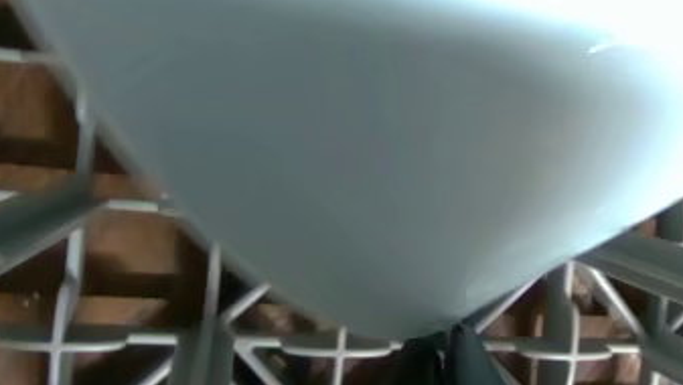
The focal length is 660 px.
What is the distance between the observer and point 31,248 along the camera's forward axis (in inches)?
5.58

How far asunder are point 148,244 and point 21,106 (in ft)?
0.174

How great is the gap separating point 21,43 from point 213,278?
0.086 m

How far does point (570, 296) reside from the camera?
212 millimetres

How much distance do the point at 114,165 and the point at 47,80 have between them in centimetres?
3.1

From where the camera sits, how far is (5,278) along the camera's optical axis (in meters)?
0.203

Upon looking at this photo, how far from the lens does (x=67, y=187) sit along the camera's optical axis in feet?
0.592

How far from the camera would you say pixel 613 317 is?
219 millimetres

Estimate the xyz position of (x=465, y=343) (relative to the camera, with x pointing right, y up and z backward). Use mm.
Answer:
(17, -20, -88)

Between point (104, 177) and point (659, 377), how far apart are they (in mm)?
192

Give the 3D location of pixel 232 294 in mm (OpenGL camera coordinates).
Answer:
(-31, -30, -201)

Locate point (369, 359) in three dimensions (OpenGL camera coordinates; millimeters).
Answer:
(10, -52, -208)

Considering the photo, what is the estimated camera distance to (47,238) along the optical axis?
15.1 centimetres

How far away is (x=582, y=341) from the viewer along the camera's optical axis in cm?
21.7

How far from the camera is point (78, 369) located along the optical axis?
20.2 centimetres

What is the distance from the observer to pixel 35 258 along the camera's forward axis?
0.203 meters

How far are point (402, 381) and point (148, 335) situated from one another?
0.442 ft
